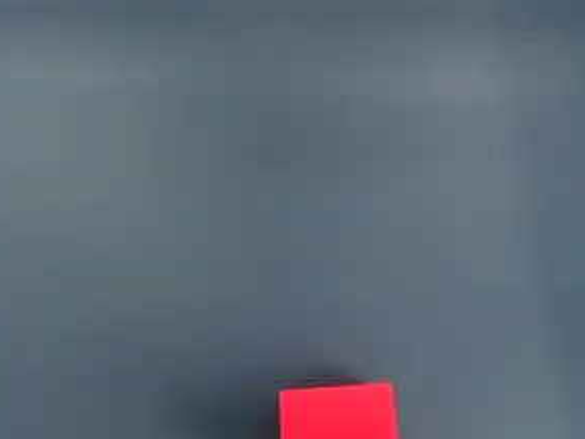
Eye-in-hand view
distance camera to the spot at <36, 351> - 203 millimeters.
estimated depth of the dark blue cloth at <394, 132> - 229 millimeters.
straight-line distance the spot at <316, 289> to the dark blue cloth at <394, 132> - 80 millimeters.
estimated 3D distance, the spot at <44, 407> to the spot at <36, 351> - 21 millimeters.
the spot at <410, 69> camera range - 238 millimeters.
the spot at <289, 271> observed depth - 211 millimeters.
